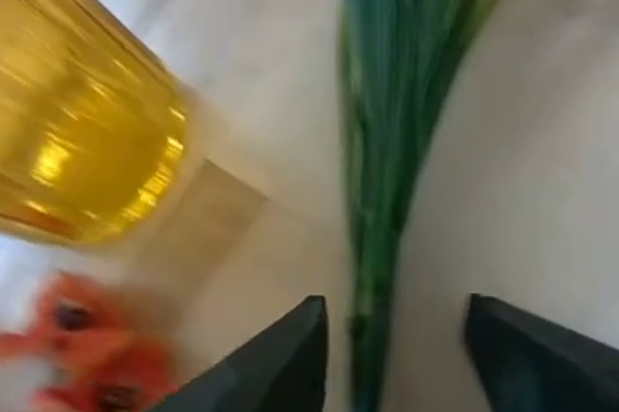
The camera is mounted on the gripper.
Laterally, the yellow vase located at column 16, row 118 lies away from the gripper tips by 7.9 cm left.
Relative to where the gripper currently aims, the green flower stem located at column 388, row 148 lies 0.6 cm left and 3.5 cm up.
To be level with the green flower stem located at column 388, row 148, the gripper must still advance 0.8 cm.
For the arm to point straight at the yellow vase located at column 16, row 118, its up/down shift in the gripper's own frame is 4.3 cm up.
